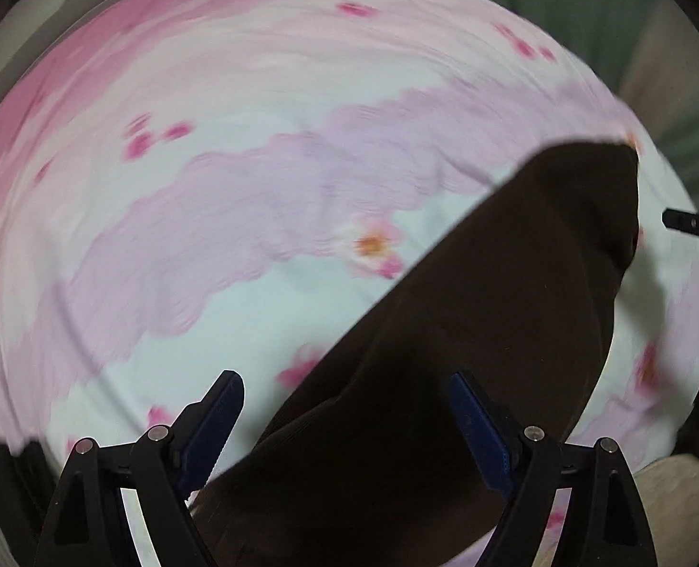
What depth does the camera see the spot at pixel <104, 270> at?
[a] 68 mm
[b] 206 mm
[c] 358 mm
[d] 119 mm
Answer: b
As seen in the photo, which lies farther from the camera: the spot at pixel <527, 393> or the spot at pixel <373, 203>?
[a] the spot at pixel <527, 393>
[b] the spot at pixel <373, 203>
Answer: b
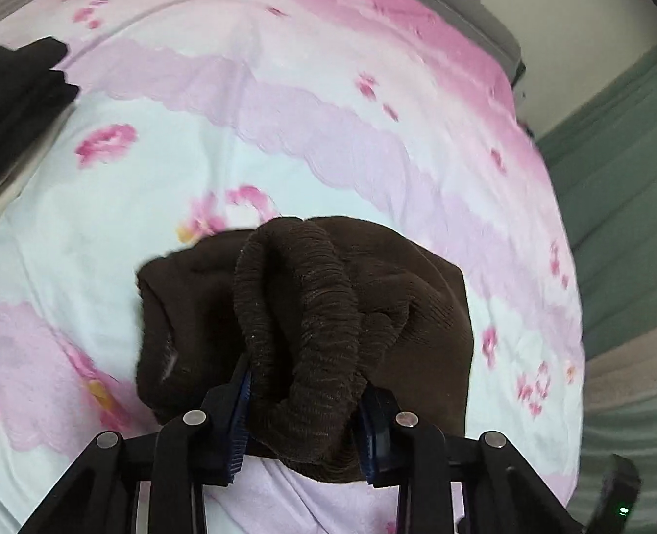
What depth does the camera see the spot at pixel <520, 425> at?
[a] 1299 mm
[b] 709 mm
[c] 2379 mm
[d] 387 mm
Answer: d
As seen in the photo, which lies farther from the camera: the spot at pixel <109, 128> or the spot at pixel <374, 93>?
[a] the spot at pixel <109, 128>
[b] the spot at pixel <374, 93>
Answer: b
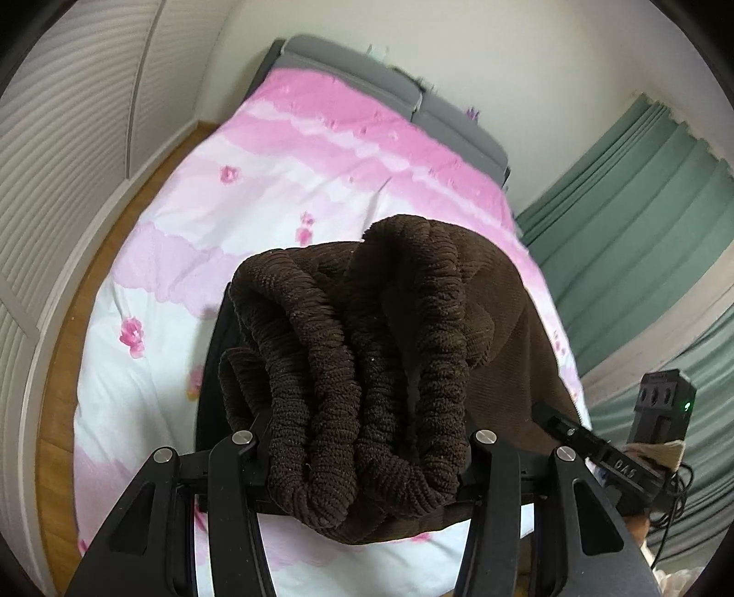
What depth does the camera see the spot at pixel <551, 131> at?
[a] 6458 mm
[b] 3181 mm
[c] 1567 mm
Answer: c
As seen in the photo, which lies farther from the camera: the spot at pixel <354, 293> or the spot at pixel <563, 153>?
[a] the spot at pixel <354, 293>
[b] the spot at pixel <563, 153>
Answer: b
